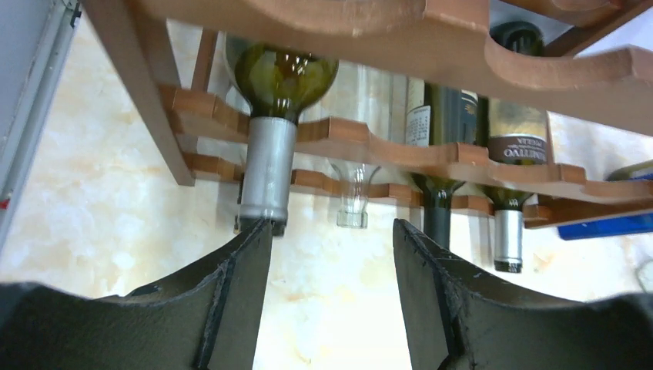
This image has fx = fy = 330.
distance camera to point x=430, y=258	99mm
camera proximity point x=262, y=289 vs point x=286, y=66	Point x=262, y=289
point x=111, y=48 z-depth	129mm
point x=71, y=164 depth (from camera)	296mm
